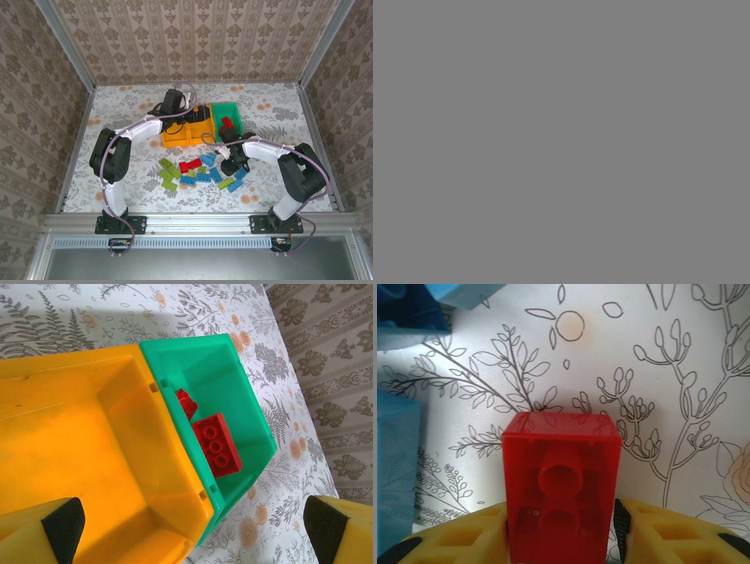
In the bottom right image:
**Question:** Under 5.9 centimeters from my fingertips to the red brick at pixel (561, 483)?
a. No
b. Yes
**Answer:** b

